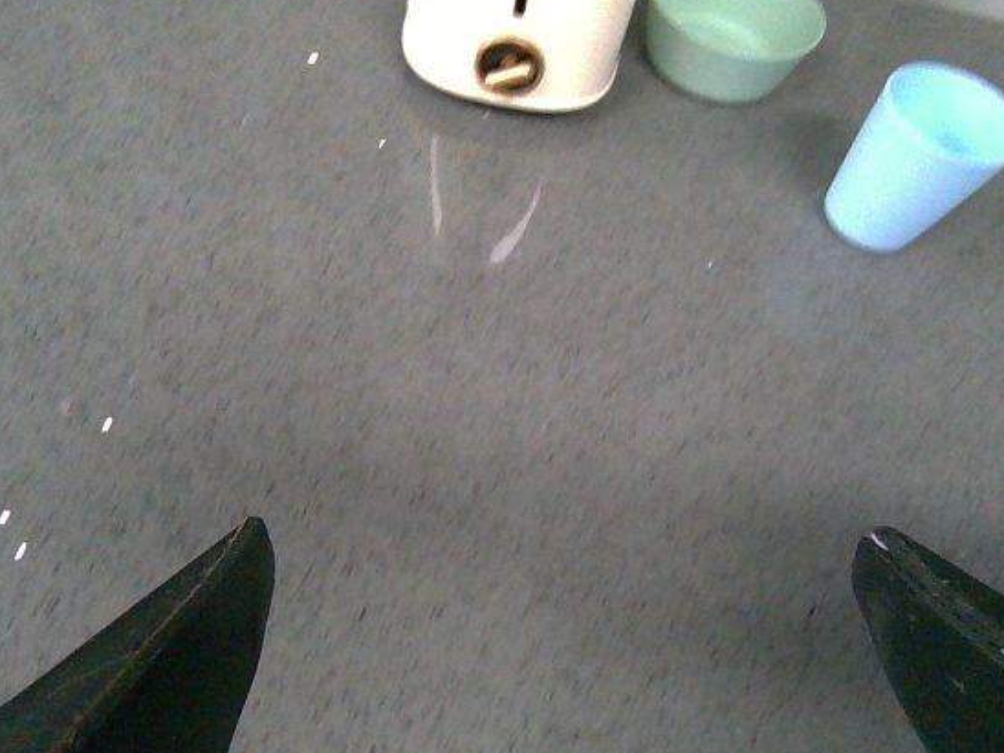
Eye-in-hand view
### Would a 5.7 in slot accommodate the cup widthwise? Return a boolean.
true

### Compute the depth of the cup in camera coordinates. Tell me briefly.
Approximately 14.6 in.

